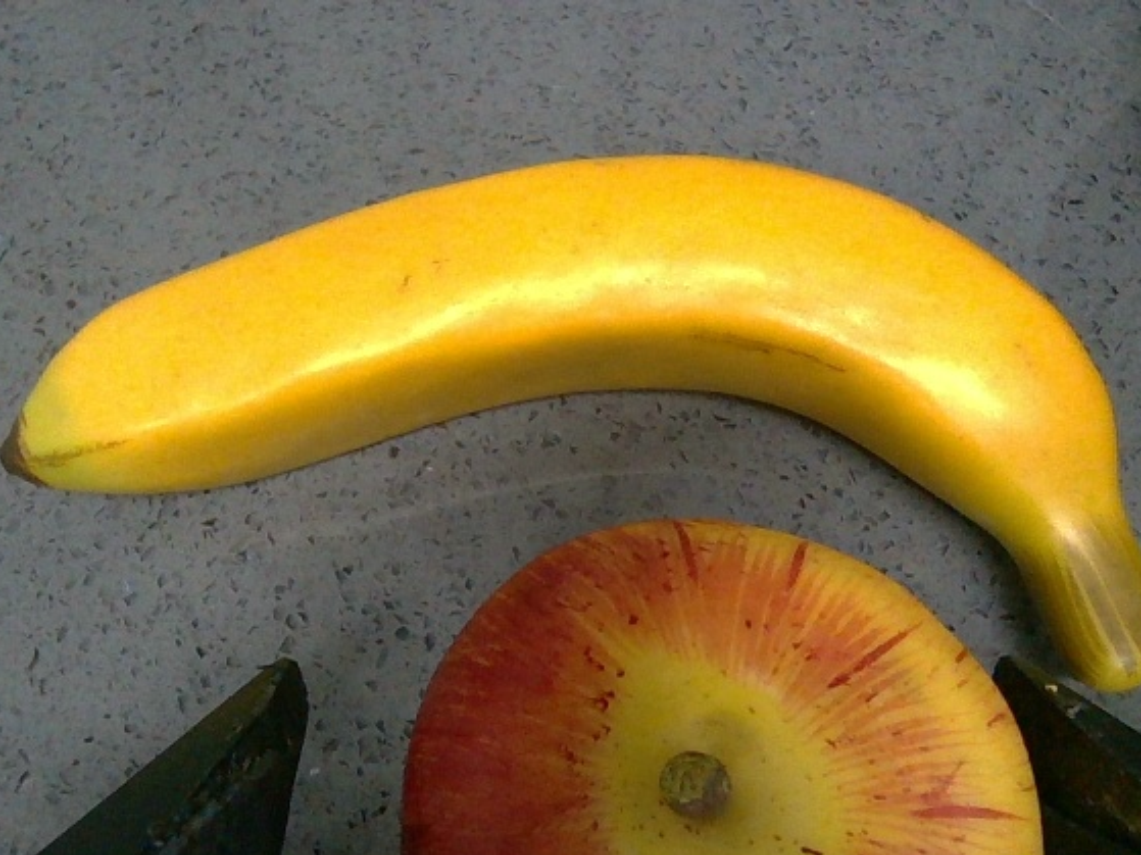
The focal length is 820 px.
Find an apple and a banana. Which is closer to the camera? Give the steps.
Apple: pixel (707, 753), depth ~ 7.8 cm
Banana: pixel (792, 290), depth ~ 12.8 cm
Compare the depths: 7.8 < 12.8
Closer to the camera: apple
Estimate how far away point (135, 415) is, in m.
0.13
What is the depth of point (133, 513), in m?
0.15
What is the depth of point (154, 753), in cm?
13.7
